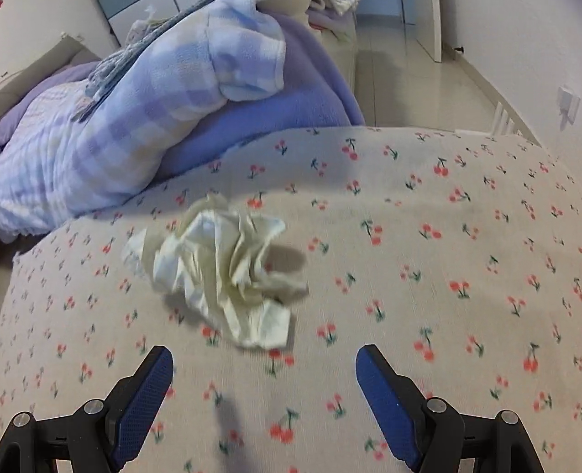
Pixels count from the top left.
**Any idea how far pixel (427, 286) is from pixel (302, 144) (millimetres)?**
The distance is about 143 millimetres.

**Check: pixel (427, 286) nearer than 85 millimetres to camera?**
no

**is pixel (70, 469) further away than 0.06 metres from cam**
yes

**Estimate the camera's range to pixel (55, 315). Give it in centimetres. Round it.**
That's 19 centimetres.

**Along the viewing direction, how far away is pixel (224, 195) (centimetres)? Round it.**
Its depth is about 22 centimetres.

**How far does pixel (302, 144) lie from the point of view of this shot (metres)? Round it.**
The camera is 0.22 metres from pixel (302, 144).

